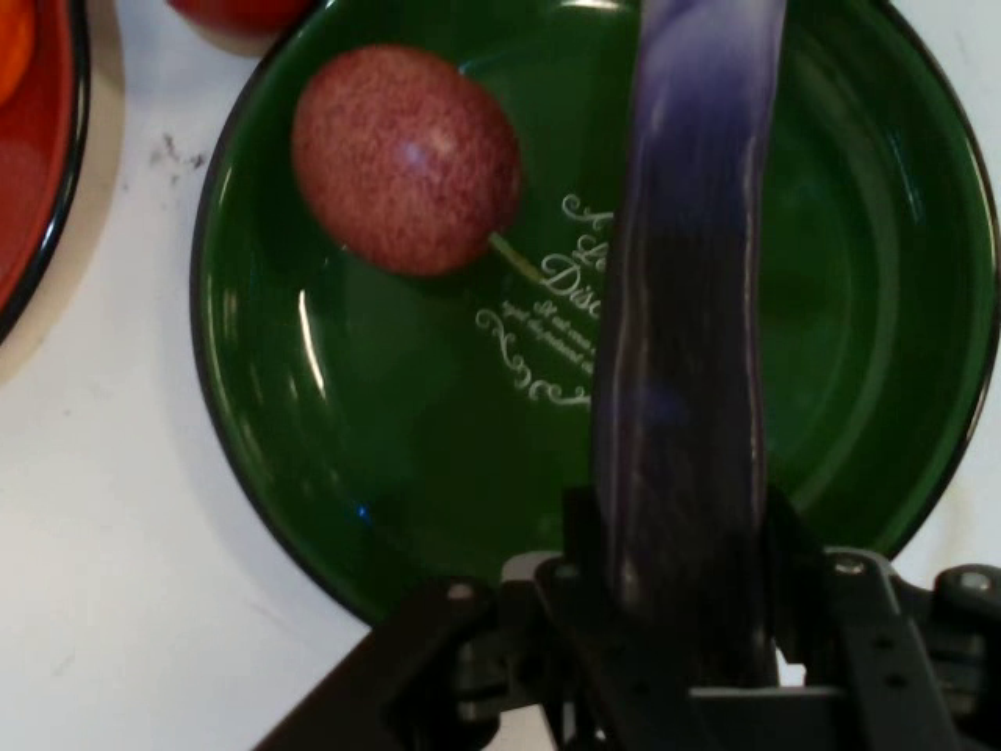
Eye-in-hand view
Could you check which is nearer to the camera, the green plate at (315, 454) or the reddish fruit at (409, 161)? reddish fruit
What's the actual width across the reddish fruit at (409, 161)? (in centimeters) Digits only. 6.6
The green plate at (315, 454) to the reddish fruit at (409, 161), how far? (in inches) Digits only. 4.0
